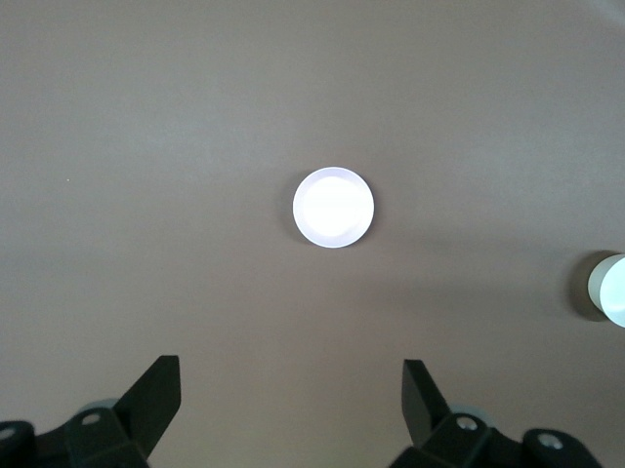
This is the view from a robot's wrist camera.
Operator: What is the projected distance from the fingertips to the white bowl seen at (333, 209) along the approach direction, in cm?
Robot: Looks like 44.2 centimetres.
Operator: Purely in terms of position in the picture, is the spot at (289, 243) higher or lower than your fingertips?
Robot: In the picture, the spot at (289, 243) appears higher than the fingertips.
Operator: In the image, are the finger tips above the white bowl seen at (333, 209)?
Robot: No.
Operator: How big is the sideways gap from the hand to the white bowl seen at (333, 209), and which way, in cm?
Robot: About 3.8 centimetres to the right.
